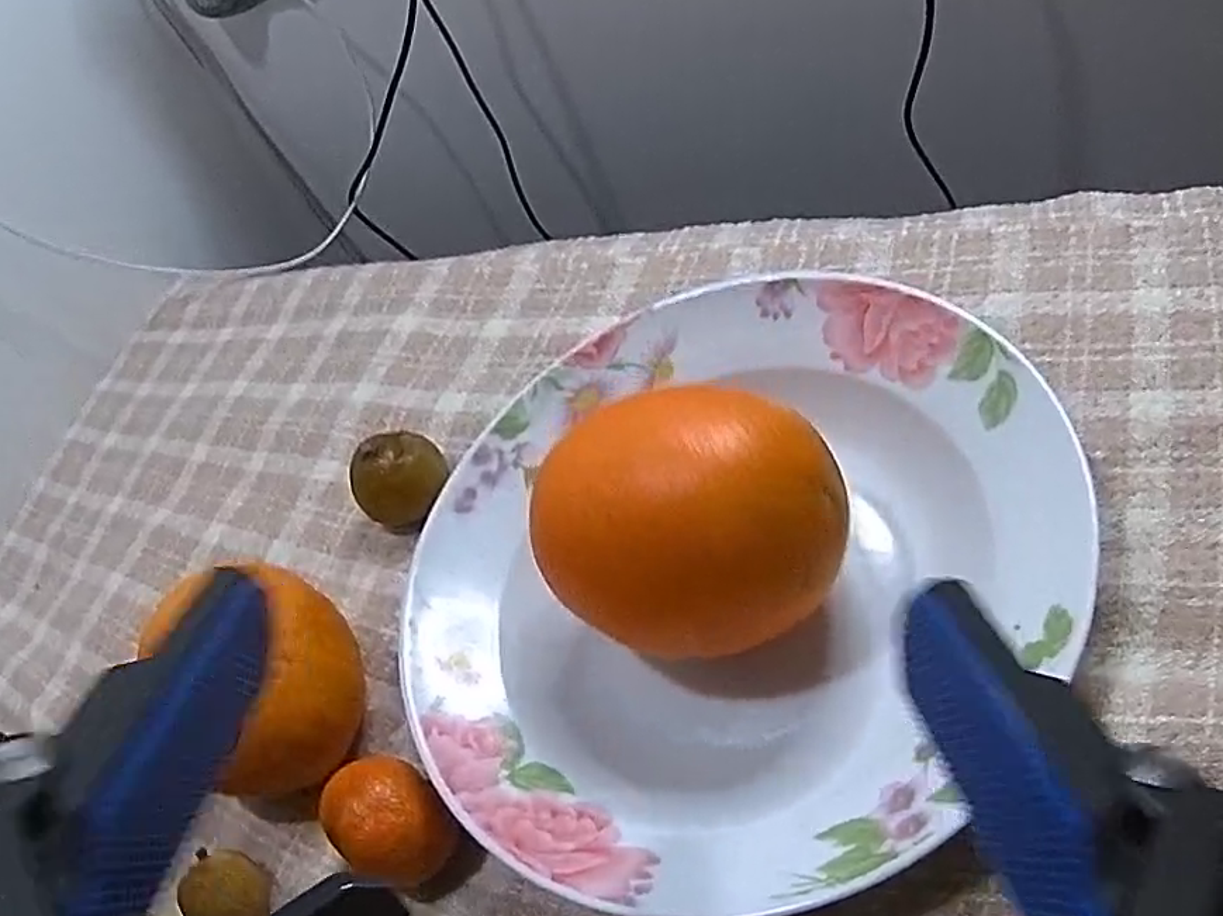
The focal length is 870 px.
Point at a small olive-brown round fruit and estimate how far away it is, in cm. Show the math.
Position in the image: (400, 477)
Edge pixels: (370, 520), (419, 433)
Size in pixels = sqrt((419 - 370)**2 + (520 - 433)**2) = 100 px
Physical size ~ 3.5 cm
Depth = focal length * physical size / size in pixels = 870 * 3.5 / 100 = 30.4 cm
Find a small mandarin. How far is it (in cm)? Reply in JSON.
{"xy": [389, 815], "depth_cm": 18.9}
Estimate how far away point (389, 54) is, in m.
0.514
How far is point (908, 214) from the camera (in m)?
0.466
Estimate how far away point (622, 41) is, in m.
0.451
